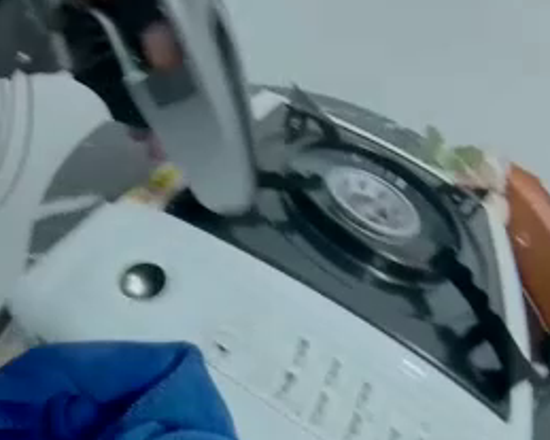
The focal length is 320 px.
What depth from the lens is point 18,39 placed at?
0.367ft

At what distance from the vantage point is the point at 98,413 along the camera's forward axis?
0.08 meters

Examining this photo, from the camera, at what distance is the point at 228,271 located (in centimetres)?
15.0

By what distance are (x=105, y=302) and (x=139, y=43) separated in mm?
104

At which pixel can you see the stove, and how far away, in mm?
(330,368), 129 mm

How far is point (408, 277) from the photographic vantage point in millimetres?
194

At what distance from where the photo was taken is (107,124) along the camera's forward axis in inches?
15.29

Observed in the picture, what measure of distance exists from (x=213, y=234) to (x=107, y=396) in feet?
0.33

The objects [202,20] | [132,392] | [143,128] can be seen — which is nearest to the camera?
[132,392]

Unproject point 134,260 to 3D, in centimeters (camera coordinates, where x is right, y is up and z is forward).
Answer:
(-6.2, -1.7, 13.6)

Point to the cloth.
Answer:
[117,430]

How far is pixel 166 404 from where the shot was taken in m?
0.09

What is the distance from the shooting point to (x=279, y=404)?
110mm

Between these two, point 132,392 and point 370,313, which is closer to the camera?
point 132,392

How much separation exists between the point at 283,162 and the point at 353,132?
12.4 centimetres

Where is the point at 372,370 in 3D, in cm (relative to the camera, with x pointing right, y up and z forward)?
(4.5, -5.9, 13.5)

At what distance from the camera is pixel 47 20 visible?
106 millimetres

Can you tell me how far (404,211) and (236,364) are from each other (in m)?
0.18

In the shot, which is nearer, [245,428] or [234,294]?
[245,428]
